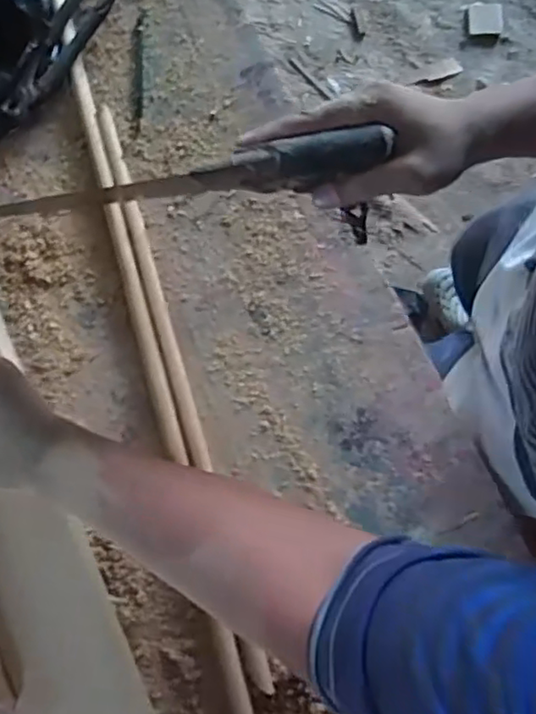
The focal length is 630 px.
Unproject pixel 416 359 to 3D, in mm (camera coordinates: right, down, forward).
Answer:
(150, -8, 682)

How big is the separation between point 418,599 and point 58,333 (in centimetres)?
43.7

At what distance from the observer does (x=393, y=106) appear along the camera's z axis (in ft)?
1.330

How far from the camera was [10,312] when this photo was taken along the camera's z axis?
25.61 inches

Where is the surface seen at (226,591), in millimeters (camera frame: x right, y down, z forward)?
(-30, 143, 442)

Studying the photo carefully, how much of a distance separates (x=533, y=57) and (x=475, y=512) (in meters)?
1.363

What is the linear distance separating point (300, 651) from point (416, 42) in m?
1.542

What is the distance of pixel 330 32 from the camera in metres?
1.532

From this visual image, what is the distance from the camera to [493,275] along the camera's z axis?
2.435ft

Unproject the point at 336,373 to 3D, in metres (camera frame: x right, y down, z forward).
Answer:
(0.067, 0.008, 0.672)

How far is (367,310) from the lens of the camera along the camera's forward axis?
0.678m

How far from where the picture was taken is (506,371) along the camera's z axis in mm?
663

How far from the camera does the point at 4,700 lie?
56.5 cm

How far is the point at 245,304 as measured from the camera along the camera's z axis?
0.666m

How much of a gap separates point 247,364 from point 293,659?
0.302 metres

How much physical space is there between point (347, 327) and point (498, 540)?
0.831ft

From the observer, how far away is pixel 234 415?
669 millimetres
